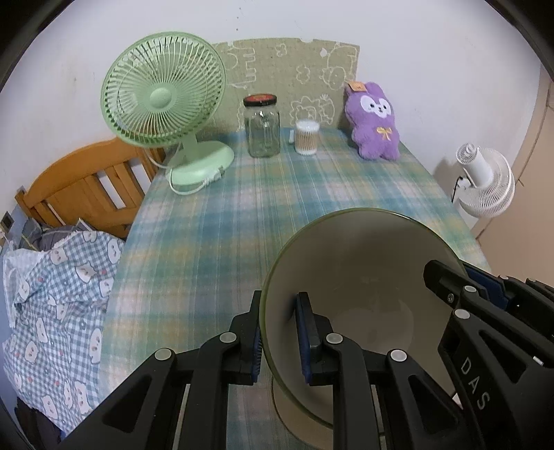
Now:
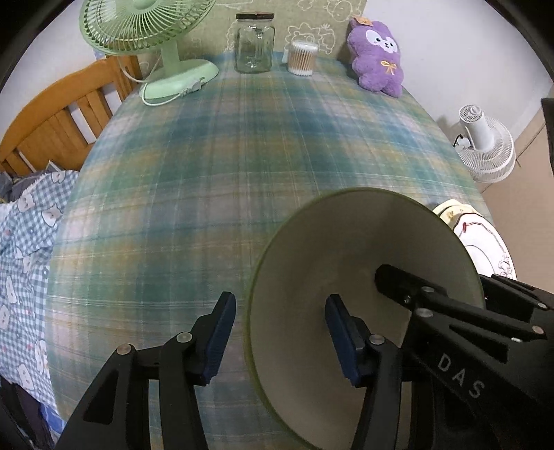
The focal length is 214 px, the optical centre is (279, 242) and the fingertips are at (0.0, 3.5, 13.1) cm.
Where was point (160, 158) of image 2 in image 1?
[196, 253]
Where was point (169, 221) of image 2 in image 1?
[210, 309]
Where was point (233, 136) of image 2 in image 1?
[253, 230]
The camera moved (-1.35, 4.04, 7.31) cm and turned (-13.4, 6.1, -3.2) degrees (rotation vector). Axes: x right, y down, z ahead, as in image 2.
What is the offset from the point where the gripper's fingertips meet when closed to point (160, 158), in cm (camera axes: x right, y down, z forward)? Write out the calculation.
Same point in image 1: (196, 253)
Lens distortion: too large to triangulate
Estimated depth: about 21.9 cm
Right of the camera: about -14.6 cm
Down from the camera: about -10.4 cm
From the fingertips = (right, down, depth) - fingertips = (-14.6, -10.4, 21.9) - (0.0, 3.5, 13.1) = (-14.6, -13.9, 8.8) cm
Is that point where the fingertips would close? no
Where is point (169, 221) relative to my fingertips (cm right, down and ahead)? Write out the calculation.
Same point in image 1: (210, 309)
Lens distortion: too large to triangulate
Estimated depth: about 18.8 cm
Right of the camera: about -10.8 cm
Down from the camera: about -2.1 cm
From the fingertips = (right, down, depth) - fingertips = (-10.8, -2.1, 18.8) - (0.0, 3.5, 13.1) = (-10.8, -5.6, 5.7) cm
Is that point where the fingertips would close? no
